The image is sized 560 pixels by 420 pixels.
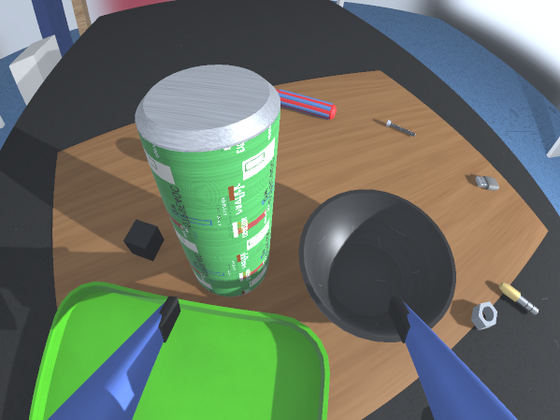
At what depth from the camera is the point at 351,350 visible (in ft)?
0.55

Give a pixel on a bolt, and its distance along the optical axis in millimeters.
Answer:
(399, 128), 306 millimeters

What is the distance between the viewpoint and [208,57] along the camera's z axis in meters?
0.40

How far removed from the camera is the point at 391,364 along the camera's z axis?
16.2 cm

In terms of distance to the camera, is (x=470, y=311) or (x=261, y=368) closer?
(x=261, y=368)

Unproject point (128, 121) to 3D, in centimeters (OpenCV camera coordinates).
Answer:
(-17.7, -10.3, 29.5)

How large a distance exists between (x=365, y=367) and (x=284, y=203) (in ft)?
0.46

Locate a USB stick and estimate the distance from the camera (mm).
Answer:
(487, 182), 262 mm

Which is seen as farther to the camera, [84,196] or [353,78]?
[353,78]

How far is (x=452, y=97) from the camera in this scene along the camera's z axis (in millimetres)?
390

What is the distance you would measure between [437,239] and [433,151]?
0.512 ft

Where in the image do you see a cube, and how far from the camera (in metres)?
[144, 239], 0.184 metres

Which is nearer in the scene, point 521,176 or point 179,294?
point 179,294

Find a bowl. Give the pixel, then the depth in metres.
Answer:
(375, 262), 0.203 metres

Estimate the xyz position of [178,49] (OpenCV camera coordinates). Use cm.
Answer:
(-17.4, -27.5, 42.1)

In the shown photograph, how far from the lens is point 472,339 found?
172 millimetres

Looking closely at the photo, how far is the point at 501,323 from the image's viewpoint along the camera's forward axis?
179 millimetres

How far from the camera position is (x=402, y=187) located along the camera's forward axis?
0.840 feet

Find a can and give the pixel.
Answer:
(216,168)

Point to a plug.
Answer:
[517,296]

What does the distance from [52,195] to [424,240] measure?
1.099 feet

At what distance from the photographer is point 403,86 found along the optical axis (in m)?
0.39

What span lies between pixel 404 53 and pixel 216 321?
0.57 meters
